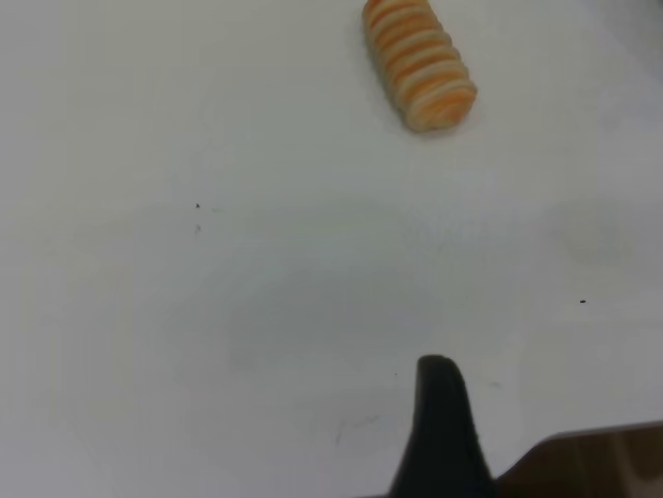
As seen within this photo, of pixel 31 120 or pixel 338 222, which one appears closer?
pixel 338 222

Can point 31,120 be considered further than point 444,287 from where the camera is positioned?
Yes

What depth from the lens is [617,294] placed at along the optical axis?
45.3 cm

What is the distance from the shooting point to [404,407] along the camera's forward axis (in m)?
0.105

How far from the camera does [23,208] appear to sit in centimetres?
50.9

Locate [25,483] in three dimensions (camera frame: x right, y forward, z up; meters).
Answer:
(-0.201, 0.411, -0.146)

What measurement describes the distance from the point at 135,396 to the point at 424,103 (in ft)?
0.998

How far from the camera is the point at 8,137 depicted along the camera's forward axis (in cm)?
54.3

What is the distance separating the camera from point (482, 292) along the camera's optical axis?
1.503 ft

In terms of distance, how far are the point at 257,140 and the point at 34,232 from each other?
0.189 metres

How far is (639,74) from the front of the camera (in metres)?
0.545

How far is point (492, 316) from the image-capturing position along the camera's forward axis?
1.473 ft

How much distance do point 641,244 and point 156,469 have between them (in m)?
0.374

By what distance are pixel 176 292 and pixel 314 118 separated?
0.188 m

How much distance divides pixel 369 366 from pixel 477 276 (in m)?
0.105

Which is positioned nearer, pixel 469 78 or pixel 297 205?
pixel 297 205

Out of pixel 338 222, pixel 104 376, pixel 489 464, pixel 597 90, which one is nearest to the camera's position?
pixel 489 464

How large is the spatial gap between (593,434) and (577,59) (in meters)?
0.322

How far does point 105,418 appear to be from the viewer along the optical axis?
428 millimetres

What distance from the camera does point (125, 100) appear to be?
0.557 m

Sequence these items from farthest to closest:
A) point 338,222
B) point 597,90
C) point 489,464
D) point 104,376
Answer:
1. point 597,90
2. point 338,222
3. point 104,376
4. point 489,464

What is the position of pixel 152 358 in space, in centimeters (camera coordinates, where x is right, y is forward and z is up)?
(-13.0, 44.6, -7.1)

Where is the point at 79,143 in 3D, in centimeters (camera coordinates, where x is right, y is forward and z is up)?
(-21.7, 53.7, 9.5)
